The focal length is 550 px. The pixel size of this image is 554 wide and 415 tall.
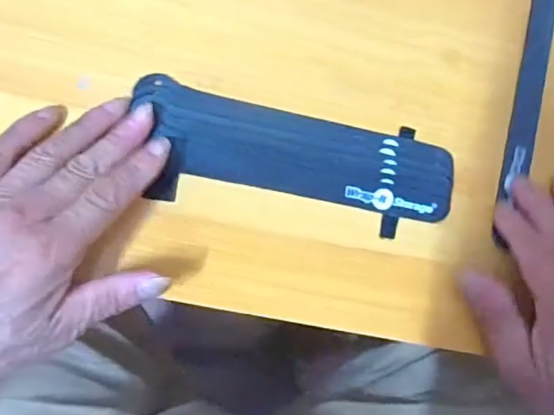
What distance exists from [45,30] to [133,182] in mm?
115

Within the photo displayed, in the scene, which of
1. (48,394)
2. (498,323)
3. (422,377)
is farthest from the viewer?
(422,377)

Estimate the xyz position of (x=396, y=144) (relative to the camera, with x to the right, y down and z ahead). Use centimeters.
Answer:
(7.6, -4.0, 34.5)

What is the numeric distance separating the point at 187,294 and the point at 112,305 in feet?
0.159

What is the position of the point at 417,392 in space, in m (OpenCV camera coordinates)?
(0.114, 0.150, 0.452)

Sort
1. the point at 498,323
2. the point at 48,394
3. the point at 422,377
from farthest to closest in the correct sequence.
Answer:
the point at 422,377 → the point at 48,394 → the point at 498,323

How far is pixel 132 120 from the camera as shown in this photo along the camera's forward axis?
0.308 meters

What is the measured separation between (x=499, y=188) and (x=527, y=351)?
0.337ft

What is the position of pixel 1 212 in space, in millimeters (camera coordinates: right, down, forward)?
(-136, 2, 272)

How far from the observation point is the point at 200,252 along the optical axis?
12.92 inches

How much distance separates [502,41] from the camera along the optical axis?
36.4 centimetres

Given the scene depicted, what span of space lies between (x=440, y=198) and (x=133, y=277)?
0.191 metres

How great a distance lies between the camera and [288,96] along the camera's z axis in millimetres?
344

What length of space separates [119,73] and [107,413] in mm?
241

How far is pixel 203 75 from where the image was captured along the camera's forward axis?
333mm

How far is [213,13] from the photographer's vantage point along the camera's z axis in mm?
339

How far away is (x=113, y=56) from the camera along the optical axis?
1.067ft

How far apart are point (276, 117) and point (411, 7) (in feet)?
0.409

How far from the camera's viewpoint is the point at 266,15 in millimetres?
349

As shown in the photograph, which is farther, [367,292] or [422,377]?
[422,377]

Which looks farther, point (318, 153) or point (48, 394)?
point (48, 394)

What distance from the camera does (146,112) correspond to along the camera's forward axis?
0.310m

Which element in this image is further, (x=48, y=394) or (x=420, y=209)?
(x=48, y=394)
